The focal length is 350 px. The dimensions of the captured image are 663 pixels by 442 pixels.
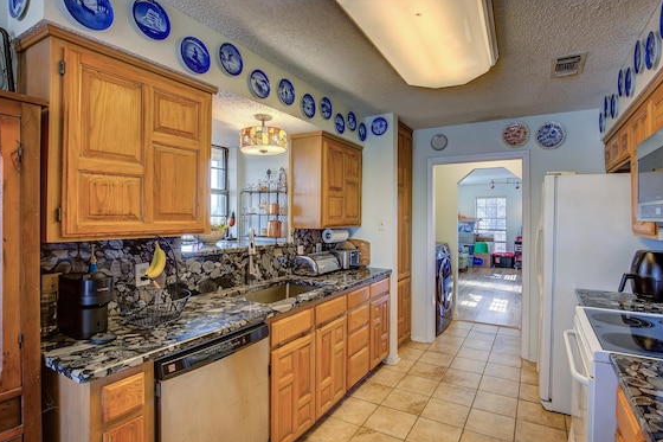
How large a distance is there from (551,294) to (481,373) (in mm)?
1057

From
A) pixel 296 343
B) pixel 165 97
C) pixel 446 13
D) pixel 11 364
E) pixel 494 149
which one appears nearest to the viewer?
pixel 11 364

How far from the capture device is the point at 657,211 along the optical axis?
1445 millimetres

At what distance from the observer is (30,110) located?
47.6 inches

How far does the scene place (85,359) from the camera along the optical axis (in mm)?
1255

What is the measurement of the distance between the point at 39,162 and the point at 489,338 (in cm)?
417

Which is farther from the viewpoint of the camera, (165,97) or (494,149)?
(494,149)

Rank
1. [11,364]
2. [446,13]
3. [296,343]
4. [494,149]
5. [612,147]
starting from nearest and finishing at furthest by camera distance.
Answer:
[11,364], [446,13], [296,343], [612,147], [494,149]

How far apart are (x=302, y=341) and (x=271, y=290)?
570 mm

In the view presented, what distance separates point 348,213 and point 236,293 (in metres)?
1.34

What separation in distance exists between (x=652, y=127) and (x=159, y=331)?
2599 millimetres

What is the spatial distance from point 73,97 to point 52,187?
13.9 inches

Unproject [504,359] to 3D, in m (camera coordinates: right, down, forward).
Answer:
(1.68, 1.33, 3.36)

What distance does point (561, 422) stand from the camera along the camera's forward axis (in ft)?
7.76

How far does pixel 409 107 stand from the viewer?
311cm

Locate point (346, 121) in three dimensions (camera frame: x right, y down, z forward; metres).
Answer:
(0.14, -0.90, 3.15)

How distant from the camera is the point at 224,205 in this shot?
4.24 meters

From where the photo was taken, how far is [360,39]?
1.95 m

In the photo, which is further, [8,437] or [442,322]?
[442,322]

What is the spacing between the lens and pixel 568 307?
2416 mm

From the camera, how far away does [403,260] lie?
3680 mm

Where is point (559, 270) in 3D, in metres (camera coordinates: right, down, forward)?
(1.61, 0.35, 2.43)

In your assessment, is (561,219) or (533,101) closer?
(561,219)
